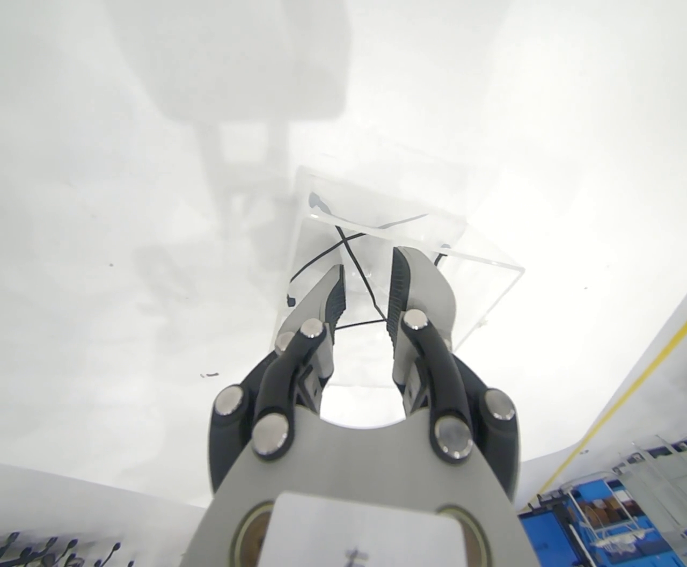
If I drew a straight line from point (553, 498) to point (289, 337), how long would it be? [centimeters]
Answer:
Around 659.1 centimetres.
If I drew a straight line from point (351, 16) to point (615, 373), how long would it be? [centimeters]
Answer:
Around 41.4 centimetres.
If I drew a straight line from point (238, 83) to point (209, 114), how long would it be? [centimeters]
Answer:
Around 1.6 centimetres.
Say which is nearer to the lens: point (615, 373) or point (209, 114).
Answer:
Point (209, 114).
What distance separates point (289, 337) from the camera? [centimeters]
Answer:
Around 8.8 centimetres.
Need to know how much deeper point (553, 498) is than point (351, 16). [centimeters]
Answer:
Around 405.6 centimetres.
Give me the depth of point (472, 151). [centimeters]
Answer:
Around 11.2 centimetres.
